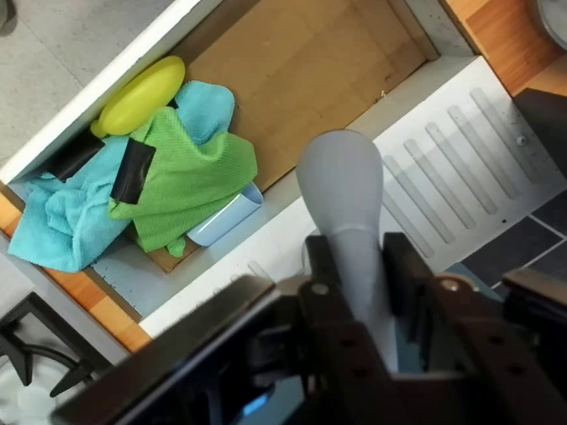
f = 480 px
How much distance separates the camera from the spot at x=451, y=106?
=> Depth: 0.336 meters.
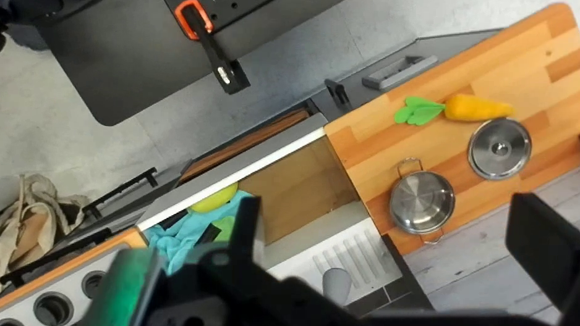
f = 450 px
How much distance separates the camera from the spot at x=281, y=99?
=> Depth: 1.220 meters.
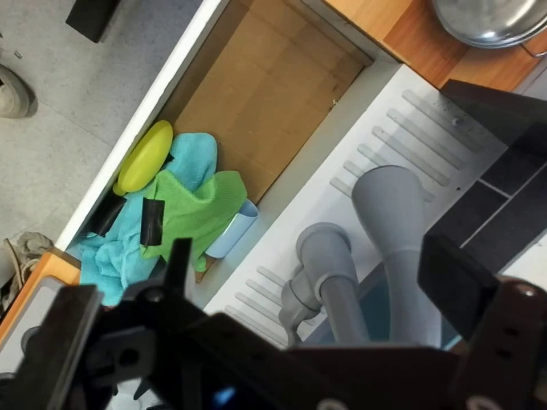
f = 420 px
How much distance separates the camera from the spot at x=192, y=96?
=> Depth: 0.438 meters.
